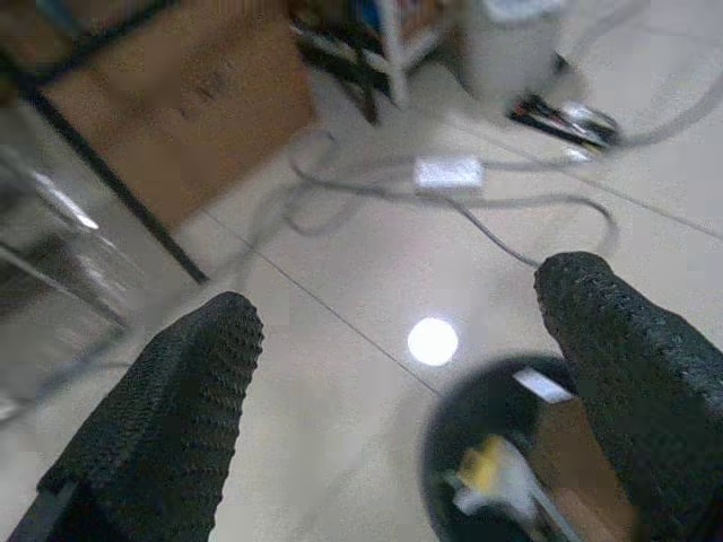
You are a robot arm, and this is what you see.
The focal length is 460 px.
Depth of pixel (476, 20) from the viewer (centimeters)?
92.6 centimeters
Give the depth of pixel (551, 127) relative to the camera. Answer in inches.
38.3 inches
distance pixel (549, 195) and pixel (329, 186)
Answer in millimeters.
452 millimeters
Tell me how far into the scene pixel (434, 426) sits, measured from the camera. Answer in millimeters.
470 millimeters
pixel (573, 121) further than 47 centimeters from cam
Yes
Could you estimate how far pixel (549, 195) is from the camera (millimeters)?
897 millimeters
